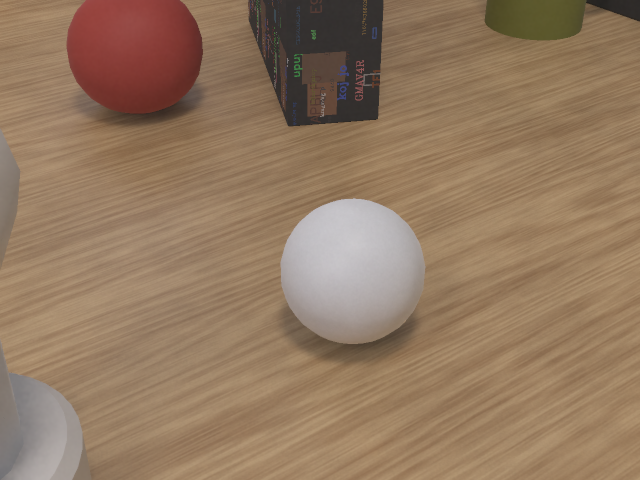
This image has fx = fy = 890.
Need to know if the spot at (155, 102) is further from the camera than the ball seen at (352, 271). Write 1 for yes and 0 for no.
1
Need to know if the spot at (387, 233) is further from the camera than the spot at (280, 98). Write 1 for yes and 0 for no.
0
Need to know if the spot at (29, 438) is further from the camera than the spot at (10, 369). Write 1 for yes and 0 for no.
0
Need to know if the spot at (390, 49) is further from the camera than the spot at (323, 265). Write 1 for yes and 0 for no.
1
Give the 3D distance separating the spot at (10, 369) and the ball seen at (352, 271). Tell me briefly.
roughly 13.8 centimetres
